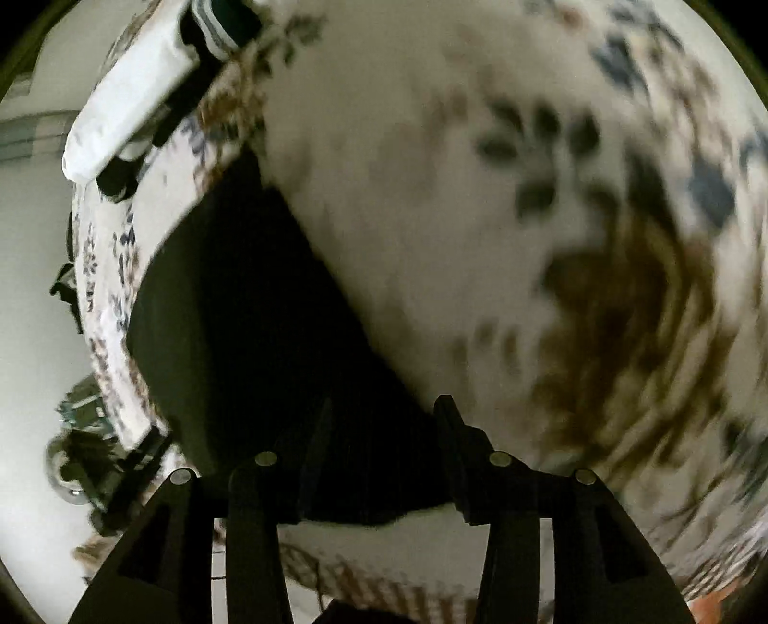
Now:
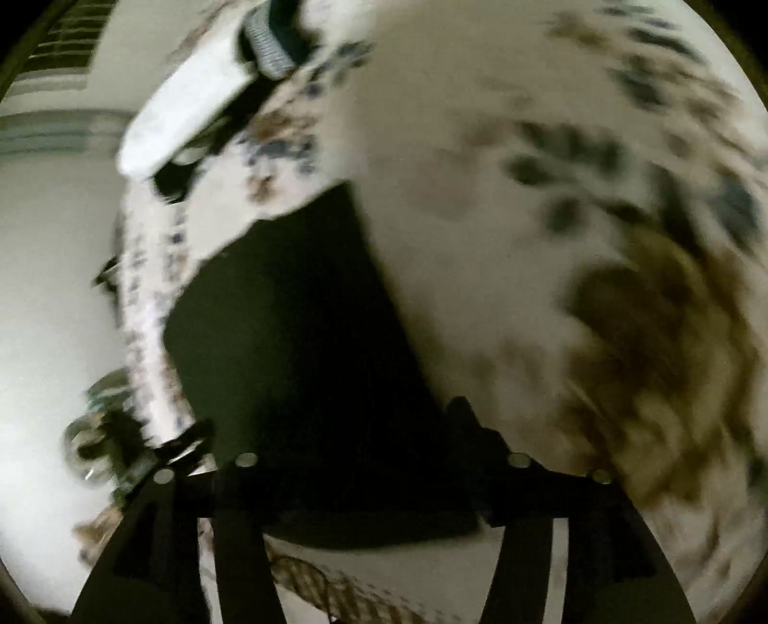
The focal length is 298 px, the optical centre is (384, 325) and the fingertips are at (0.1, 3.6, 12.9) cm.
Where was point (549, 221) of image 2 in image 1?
[522, 201]
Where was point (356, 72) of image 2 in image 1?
[306, 48]
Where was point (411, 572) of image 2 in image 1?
[406, 548]
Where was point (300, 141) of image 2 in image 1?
[248, 123]
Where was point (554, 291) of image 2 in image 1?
[529, 273]
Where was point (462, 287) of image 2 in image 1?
[431, 272]
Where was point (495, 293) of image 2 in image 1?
[466, 276]
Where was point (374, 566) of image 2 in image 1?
[369, 548]
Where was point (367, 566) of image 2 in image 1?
[363, 548]
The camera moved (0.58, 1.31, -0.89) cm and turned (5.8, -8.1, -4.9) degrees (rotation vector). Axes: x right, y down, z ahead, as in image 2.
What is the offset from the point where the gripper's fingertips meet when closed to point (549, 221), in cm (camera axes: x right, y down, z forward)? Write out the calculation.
Match in image 1: (522, 201)
Lens distortion: too large to triangulate
Estimated depth ~ 14.1 cm
Right of the camera ~ 9.3 cm
Down from the camera ~ -5.9 cm
From the fingertips = (right, down, depth) - fingertips = (9.3, -5.9, 14.1) - (0.1, 3.6, 12.9) = (9.2, -9.5, 1.2) cm
Is that point where the fingertips would close? no
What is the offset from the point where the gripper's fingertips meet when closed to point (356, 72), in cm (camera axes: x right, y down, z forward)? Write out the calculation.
Match in image 1: (306, 48)
Lens distortion: too large to triangulate
Estimated depth ~ 18.7 cm
Right of the camera ~ -2.4 cm
Down from the camera ~ -22.0 cm
From the fingertips = (right, down, depth) - fingertips = (-2.4, -22.0, 18.7) - (0.1, 3.6, 12.9) = (-2.5, -25.6, 5.8) cm
Is that point where the fingertips would close? no
